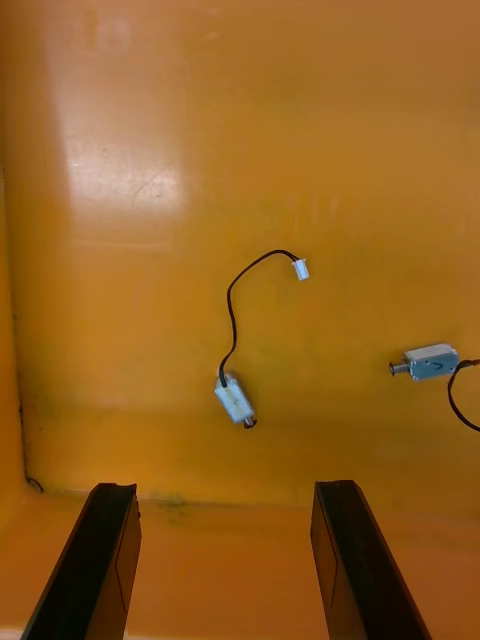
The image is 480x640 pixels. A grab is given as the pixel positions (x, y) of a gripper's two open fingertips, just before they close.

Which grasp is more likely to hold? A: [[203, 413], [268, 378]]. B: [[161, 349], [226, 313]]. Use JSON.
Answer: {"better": "A", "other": "misses"}

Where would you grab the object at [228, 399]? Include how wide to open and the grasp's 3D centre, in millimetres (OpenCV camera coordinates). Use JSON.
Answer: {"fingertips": [[198, 403], [267, 379]], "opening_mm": 35, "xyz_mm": [1, 38, 187]}

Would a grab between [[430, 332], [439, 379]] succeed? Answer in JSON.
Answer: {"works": true}

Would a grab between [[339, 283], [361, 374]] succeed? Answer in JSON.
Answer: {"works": false, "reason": "misses"}

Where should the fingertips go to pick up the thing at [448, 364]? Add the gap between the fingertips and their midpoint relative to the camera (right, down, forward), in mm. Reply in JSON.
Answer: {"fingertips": [[412, 328], [425, 392]], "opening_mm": 33, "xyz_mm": [87, 24, 181]}

